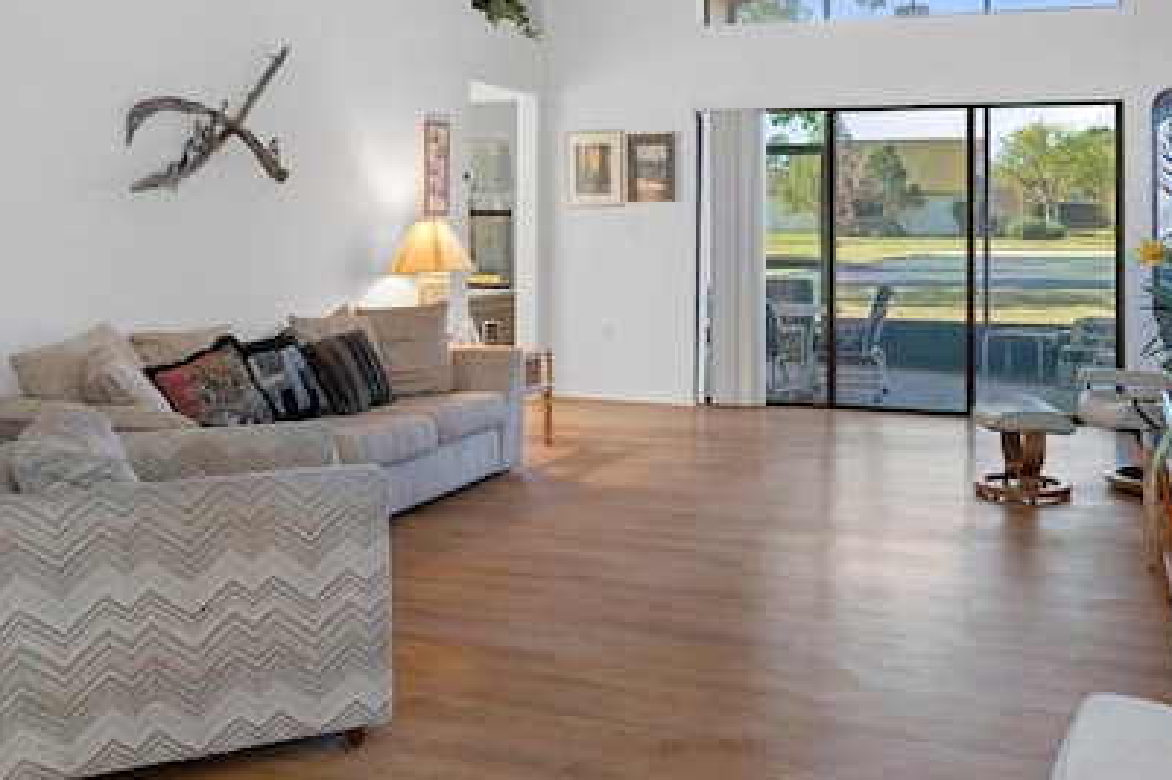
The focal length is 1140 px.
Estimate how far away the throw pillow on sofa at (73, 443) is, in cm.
265.0
